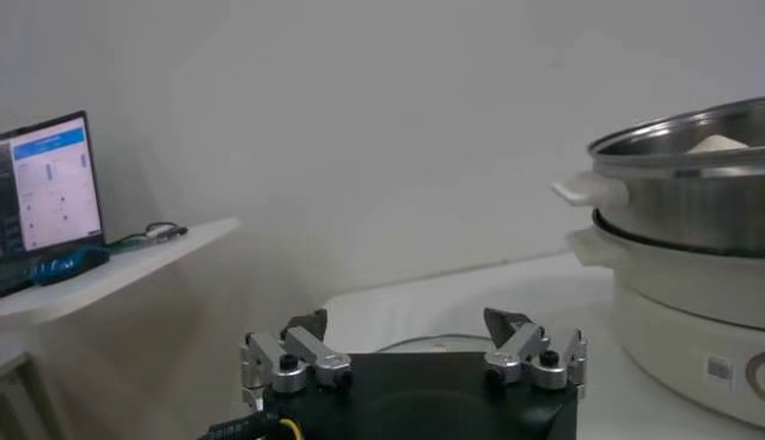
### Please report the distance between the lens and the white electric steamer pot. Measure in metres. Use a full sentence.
From the lens, the white electric steamer pot is about 0.281 meters away.

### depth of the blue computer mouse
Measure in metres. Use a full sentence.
Along the camera's viewing axis, the blue computer mouse is 0.473 meters out.

